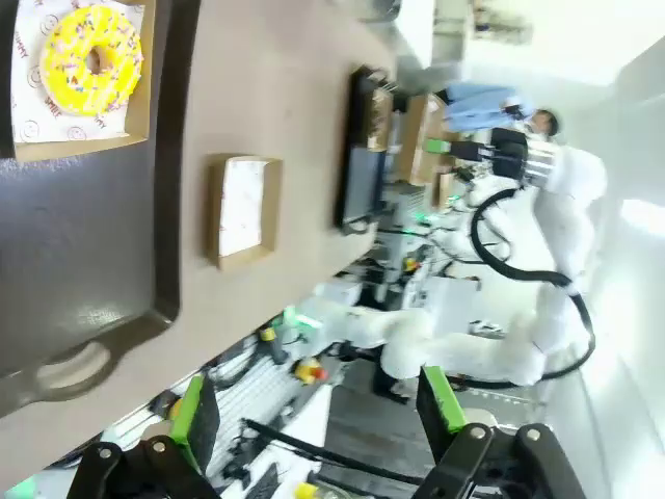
**Question:** distance camera pixel (401, 303)
**Answer:** Close to 280.8 cm.

**Question:** How far does the camera sit from the yellow donut seen at (95, 62)?
**Answer:** Somewhere near 23.7 cm.

**Question:** Pixel (406, 248) vs pixel (97, 304): is the first one nearer the camera? Yes or no?
**Answer:** no

**Question:** Range to pixel (145, 89)?
**Answer:** Depth: 28.3 cm.

**Question:** Along the viewing direction, how far away is pixel (167, 47)?
**Answer:** Pixel (167, 47) sits about 32.0 cm away.

**Question:** How far does pixel (170, 467) lie from the point of view of this shot?
**Answer:** Approximately 7.9 cm.

